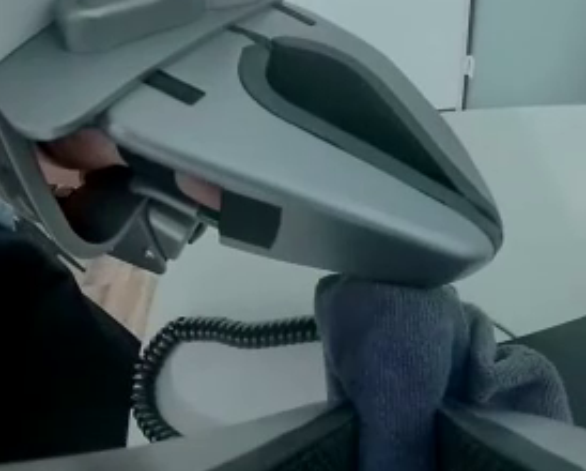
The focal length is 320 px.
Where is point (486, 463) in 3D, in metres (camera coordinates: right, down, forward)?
(0.044, 0.058, 0.060)

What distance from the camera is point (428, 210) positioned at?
7.4 cm

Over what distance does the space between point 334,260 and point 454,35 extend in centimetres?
138.9

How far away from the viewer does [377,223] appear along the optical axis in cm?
7.0

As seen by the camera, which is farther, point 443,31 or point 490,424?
point 443,31

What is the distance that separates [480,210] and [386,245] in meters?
0.032

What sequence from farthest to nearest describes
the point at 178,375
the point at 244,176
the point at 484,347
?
the point at 178,375 > the point at 484,347 > the point at 244,176

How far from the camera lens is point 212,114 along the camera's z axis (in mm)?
72

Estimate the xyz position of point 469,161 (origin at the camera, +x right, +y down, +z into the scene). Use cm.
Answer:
(5.4, -2.4, 8.9)

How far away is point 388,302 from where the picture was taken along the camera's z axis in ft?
0.324

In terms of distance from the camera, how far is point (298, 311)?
0.596ft

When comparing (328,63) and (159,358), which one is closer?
(328,63)

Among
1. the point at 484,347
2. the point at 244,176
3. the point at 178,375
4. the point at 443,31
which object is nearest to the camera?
the point at 244,176

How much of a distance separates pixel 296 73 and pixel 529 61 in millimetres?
1382

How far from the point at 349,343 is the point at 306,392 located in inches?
2.52

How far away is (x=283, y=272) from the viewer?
0.657 feet

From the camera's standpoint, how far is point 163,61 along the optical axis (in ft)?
0.244

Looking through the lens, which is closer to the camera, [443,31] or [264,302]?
[264,302]

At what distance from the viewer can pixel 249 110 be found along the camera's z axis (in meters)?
0.074

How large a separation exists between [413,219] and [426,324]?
1.62 inches

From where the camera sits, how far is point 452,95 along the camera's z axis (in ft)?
4.069

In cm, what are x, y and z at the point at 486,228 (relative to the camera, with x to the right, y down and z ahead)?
(5.2, -0.2, 7.7)

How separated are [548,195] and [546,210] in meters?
0.016
